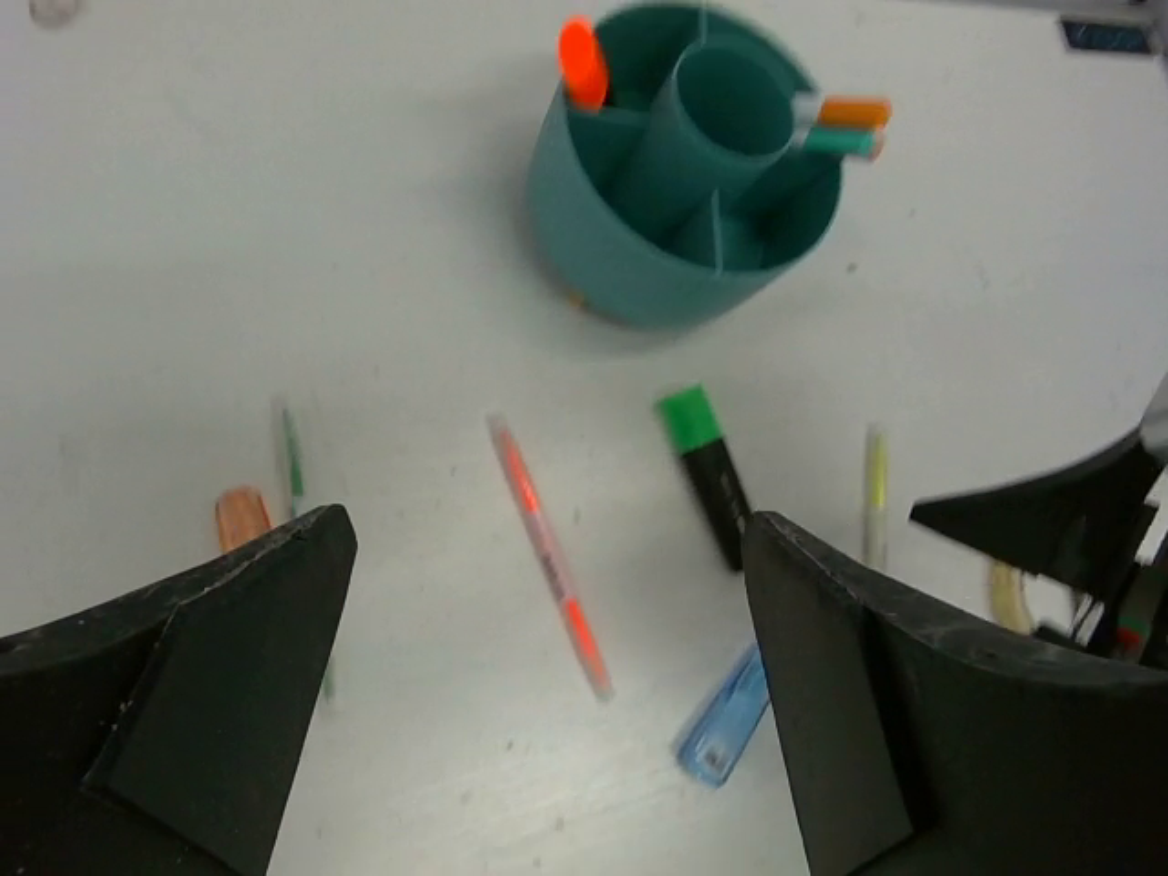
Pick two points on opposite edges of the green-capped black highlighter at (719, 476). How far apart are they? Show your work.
True size ≈ 2.6 cm
Opposite edges: (693, 487), (737, 469)
Size in the image = sqrt((737 - 693)^2 + (487 - 469)^2) = 48 px
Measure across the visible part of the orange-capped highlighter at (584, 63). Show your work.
True size ≈ 2.1 cm
Opposite edges: (559, 70), (605, 58)
Size in the image = sqrt((605 - 559)^2 + (70 - 58)^2) = 48 px
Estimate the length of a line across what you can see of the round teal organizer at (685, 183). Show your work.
True size ≈ 14.6 cm
Opposite edges: (553, 100), (812, 247)
Size in the image = sqrt((812 - 553)^2 + (247 - 100)^2) = 298 px
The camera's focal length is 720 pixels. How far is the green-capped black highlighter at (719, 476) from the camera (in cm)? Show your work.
Distance from the camera = focal length * true size / size in the image = 720 * 2.6 / 48 = 39.0 cm
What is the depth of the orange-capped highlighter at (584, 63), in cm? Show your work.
Distance from the camera = focal length * true size / size in the image = 720 * 2.1 / 48 = 31.5 cm
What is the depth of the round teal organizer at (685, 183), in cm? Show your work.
Distance from the camera = focal length * true size / size in the image = 720 * 14.6 / 298 = 35.3 cm
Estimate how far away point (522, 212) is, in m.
0.409
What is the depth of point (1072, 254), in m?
0.534
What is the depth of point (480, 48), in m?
0.425
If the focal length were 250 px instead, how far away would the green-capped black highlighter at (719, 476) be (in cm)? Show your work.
Distance from the camera = focal length * true size / size in the image = 250 * 2.6 / 48 = 13.5 cm
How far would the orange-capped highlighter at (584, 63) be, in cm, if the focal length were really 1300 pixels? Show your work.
Distance from the camera = focal length * true size / size in the image = 1300 * 2.1 / 48 = 56.9 cm
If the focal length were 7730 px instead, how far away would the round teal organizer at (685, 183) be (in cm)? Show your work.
Distance from the camera = focal length * true size / size in the image = 7730 * 14.6 / 298 = 378.7 cm
